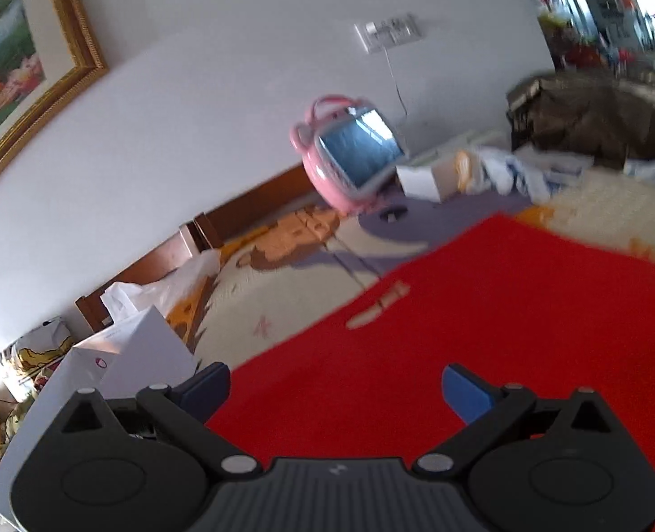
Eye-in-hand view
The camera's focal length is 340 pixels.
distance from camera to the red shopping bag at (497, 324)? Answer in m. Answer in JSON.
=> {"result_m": 0.237}
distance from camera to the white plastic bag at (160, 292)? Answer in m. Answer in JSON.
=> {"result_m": 0.573}
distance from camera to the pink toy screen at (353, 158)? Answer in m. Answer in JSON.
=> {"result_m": 0.594}
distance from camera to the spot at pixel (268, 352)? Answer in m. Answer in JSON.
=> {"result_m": 0.341}
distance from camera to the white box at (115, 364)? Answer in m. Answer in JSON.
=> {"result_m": 0.256}
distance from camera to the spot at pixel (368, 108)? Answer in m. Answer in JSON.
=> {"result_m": 0.654}
